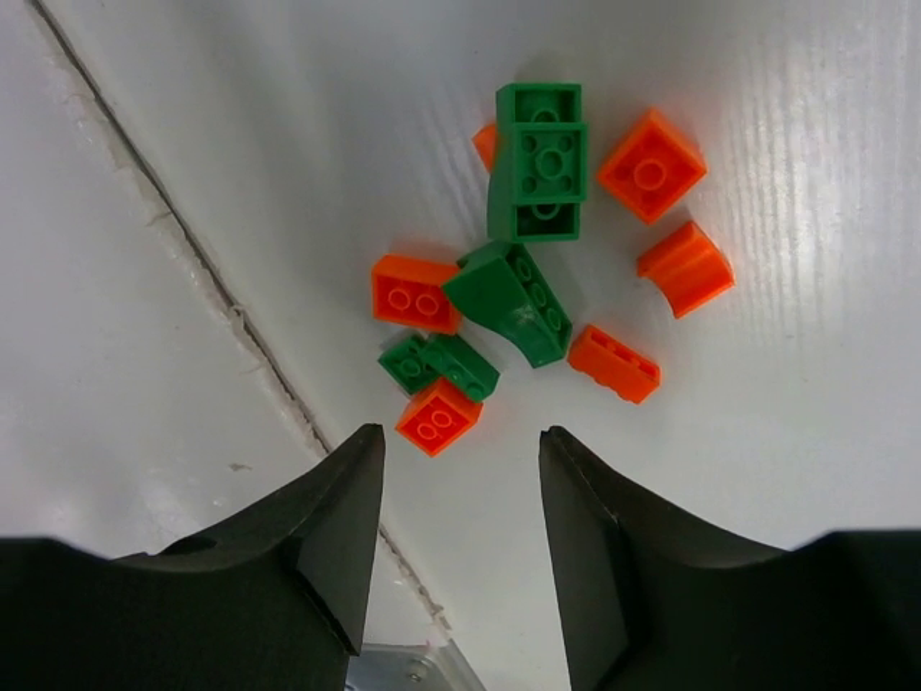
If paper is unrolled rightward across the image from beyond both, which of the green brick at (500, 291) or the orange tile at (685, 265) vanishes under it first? The green brick
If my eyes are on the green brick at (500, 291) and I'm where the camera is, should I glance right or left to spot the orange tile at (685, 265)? Right
